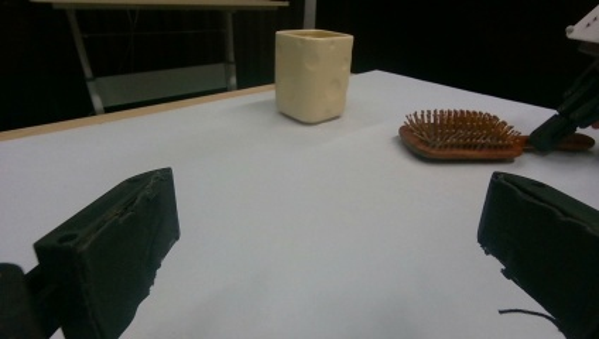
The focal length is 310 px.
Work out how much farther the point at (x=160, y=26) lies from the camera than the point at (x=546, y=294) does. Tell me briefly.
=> It's 64.3 in deeper.
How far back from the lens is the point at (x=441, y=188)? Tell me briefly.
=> 11.4 in from the camera.
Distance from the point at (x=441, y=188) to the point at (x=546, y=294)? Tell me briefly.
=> 9.1 in
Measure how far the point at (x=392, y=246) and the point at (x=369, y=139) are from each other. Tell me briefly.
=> roughly 7.5 in
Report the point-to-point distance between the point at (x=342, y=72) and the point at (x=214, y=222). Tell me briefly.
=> Best guess: 10.6 in.
